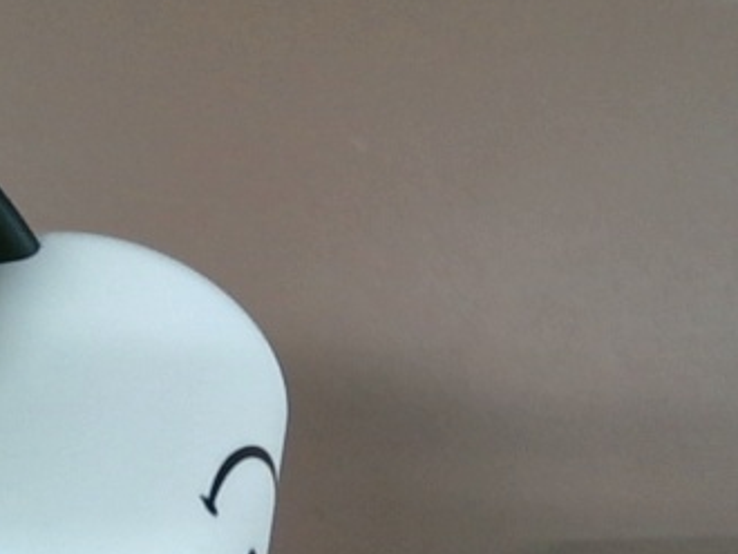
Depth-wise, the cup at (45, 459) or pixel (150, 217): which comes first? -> It looks like the cup at (45, 459) is nearer.
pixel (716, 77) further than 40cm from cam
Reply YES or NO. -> YES
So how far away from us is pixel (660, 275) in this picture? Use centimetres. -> It's 49.9cm away.
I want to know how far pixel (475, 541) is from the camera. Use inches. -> 18.1in, roughly.
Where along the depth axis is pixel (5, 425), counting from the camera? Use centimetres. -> 12.8cm.
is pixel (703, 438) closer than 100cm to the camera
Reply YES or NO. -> YES
